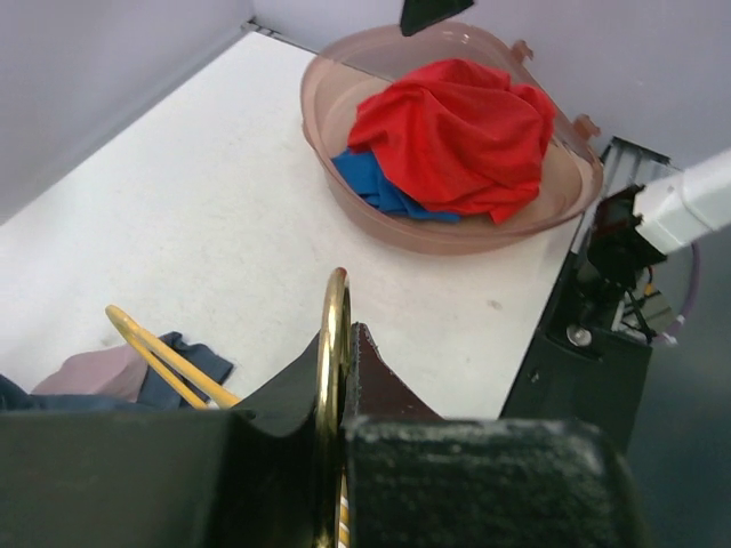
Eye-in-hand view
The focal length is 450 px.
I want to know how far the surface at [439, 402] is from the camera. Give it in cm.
around 51.0 cm

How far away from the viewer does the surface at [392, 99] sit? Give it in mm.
around 535 mm

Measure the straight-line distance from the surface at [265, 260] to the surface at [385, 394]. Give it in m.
around 0.537 m

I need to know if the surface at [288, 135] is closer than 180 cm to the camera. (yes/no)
yes

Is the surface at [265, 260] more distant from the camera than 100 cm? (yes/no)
no

